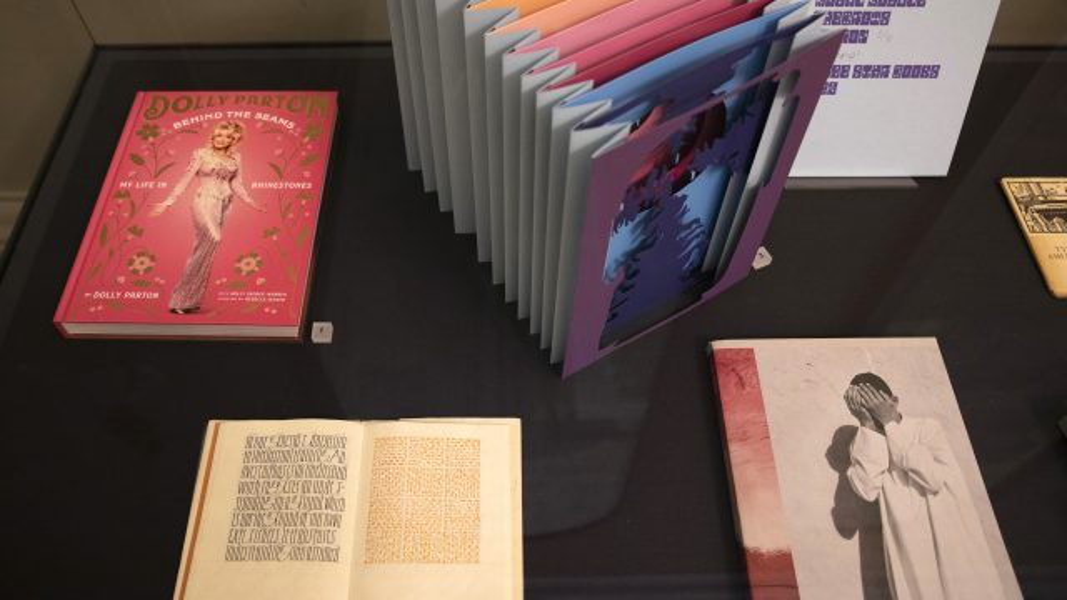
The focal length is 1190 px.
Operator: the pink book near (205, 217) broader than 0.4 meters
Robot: no
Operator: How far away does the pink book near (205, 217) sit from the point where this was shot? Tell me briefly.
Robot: That's 1.2 meters.
